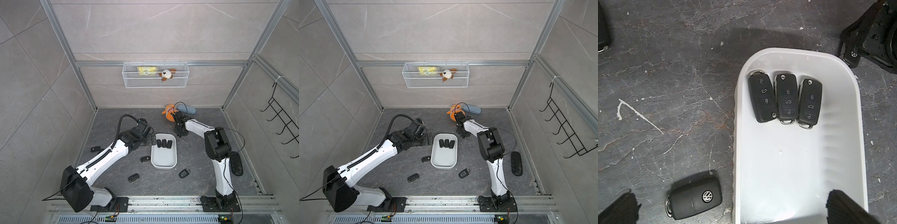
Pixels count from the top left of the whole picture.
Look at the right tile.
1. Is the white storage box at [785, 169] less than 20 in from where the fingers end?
yes
